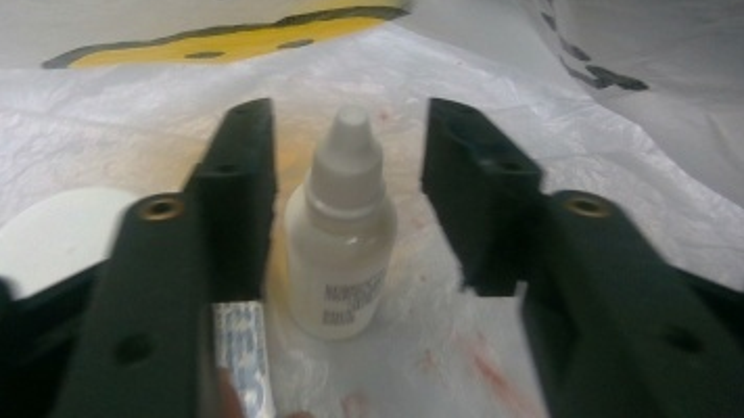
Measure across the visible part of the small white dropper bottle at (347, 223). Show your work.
Real size ≈ 2.8 cm
Edges: (285, 223), (396, 223)
Size in the image = 396 - 285 = 111 px
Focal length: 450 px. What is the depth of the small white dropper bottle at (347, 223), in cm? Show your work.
Depth = focal length × real size / size in the image = 450 × 2.8 / 111 = 11.4 cm
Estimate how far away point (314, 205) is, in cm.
10.4
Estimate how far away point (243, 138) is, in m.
0.088
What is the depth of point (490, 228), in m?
0.082
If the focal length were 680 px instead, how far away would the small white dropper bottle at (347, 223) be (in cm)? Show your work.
Depth = focal length × real size / size in the image = 680 × 2.8 / 111 = 17.2 cm
